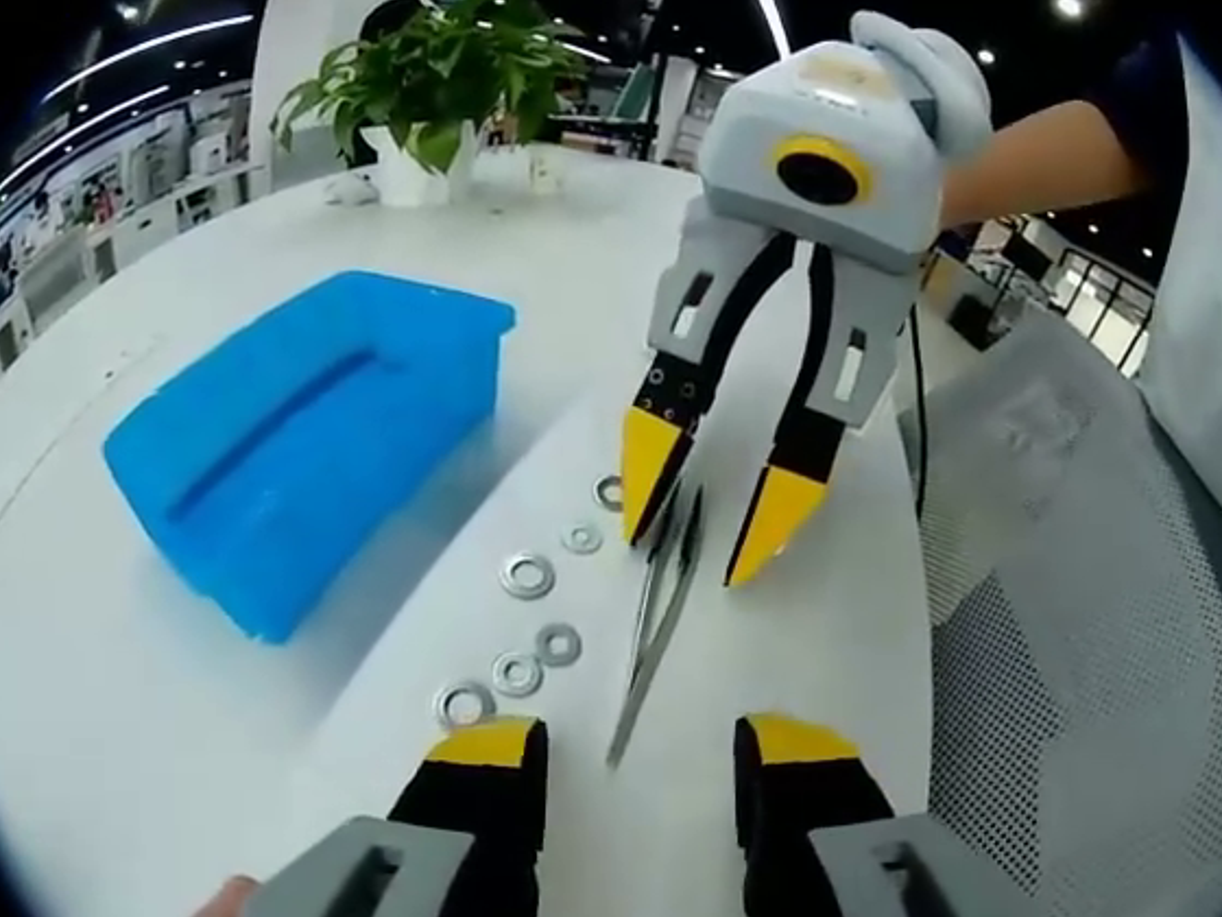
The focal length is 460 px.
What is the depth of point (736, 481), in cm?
22.2
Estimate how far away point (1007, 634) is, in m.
0.18
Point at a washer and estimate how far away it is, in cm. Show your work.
Pixel: (529, 575)
Endpoints: (500, 576), (555, 576)
Size in pixels = 555 - 500 = 55 px
True size ~ 2.0 cm
Depth = focal length * true size / size in pixels = 460 * 2.0 / 55 = 16.7 cm
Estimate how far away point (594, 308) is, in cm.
32.1
